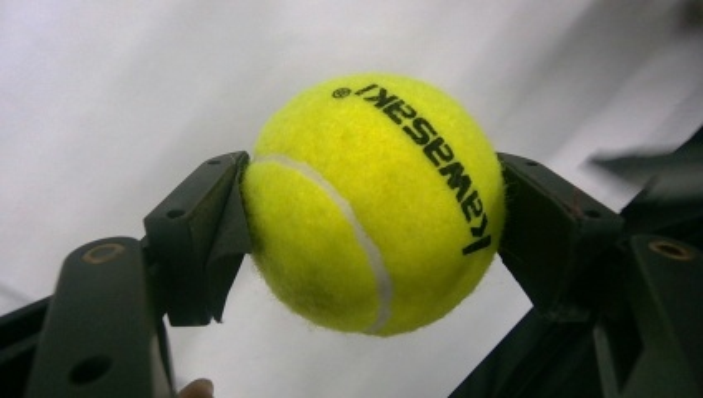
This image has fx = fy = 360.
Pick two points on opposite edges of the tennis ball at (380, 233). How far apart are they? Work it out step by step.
Actual span ≈ 6.5 cm
Endpoints: (353, 77), (398, 332)
Apparent span = √((398 − 353)² + (332 − 77)²) = 259 px
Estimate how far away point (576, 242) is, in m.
0.073
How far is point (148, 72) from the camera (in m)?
0.168
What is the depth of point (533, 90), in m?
0.191
